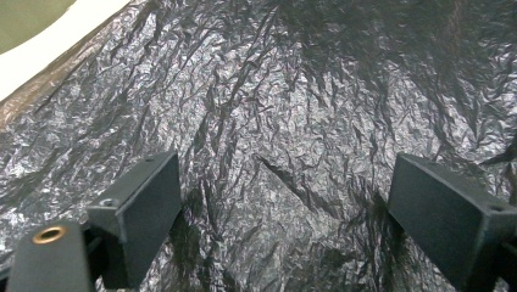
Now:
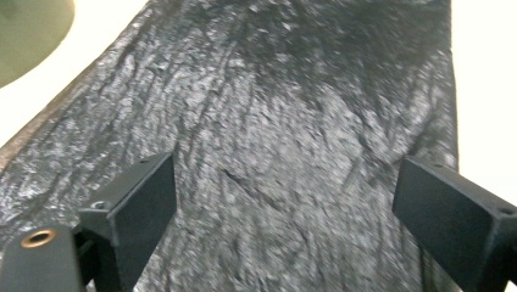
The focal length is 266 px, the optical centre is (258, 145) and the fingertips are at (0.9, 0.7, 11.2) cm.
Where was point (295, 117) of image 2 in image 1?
[352, 98]
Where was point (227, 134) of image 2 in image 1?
[266, 114]
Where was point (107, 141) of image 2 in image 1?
[119, 114]
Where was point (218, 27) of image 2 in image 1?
out of view
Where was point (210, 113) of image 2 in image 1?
[245, 88]
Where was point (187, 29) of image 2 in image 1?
out of view
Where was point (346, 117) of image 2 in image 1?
[418, 102]
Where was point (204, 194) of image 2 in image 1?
[235, 188]
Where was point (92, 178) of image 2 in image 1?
[96, 157]
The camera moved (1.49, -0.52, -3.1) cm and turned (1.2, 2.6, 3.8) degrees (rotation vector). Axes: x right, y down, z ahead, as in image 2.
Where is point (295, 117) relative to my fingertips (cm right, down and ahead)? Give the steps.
In image 1: (352, 98)
Lens distortion: small
With the camera's turn undone = (352, 98) rotated by (-1.2, -2.6, -3.8) degrees = (335, 99)
Parallax in x = 335 - 295 = 40 px
Pixels from centre = 335 - 258 = 77 px
Depth = (focal length × move right - pixels from centre × move ahead) / parallax = (266 × 1.49 - 77 × (-3.1)) / 40 = (396.34 - (-238.7)) / 40 = 635.04 / 40 = 15.9 cm
Right of the camera = (x - centre x) × depth / focal length = (295 - 258) × 15.9 / 266 = 2.2 cm
Down from the camera = (y - centre y) × depth / focal length = (117 - 145) × 15.9 / 266 = -1.7 cm
Offset = (right, down, depth) - fingertips = (2.2, -1.7, 15.9) - (0.9, 0.7, 11.2) = (1.3, -2.4, 4.7) cm
Between the fingers? no
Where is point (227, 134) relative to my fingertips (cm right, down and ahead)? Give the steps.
In image 1: (266, 114)
Lens distortion: small
With the camera's turn undone = (266, 114) rotated by (-1.2, -2.6, -3.8) degrees = (252, 120)
Parallax in x = 252 - 227 = 25 px
Pixels from centre = 252 - 258 = -6 px
Depth = (focal length × move right - pixels from centre × move ahead) / parallax = (266 × 1.49 - (-6) × (-3.1)) / 25 = (396.34 - 18.6) / 25 = 377.74 / 25 = 15.1 cm
Right of the camera = (x - centre x) × depth / focal length = (227 - 258) × 15.1 / 266 = -1.8 cm
Down from the camera = (y - centre y) × depth / focal length = (134 - 145) × 15.1 / 266 = -0.6 cm
Offset = (right, down, depth) - fingertips = (-1.8, -0.6, 15.1) - (0.9, 0.7, 11.2) = (-2.7, -1.3, 3.9) cm
Between the fingers? no
